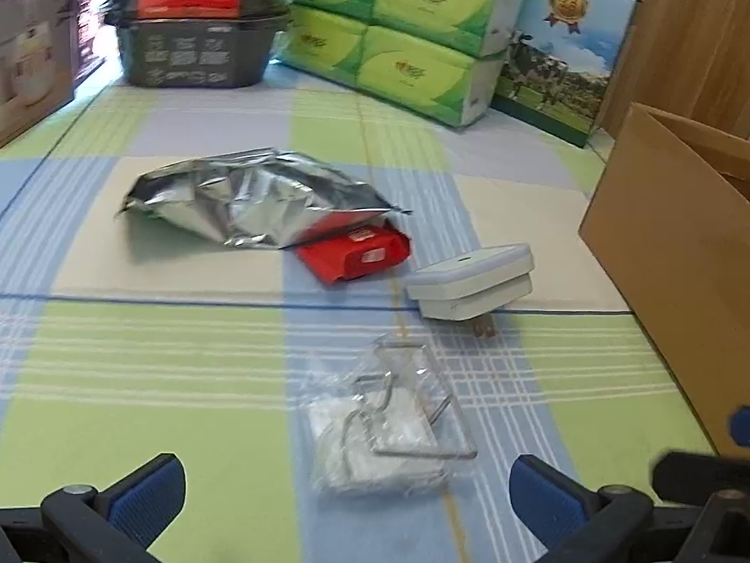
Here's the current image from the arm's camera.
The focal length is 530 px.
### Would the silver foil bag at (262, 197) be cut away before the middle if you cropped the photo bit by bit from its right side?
no

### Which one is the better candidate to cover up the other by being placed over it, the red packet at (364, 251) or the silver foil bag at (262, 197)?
the silver foil bag

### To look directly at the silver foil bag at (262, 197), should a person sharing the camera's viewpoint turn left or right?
left

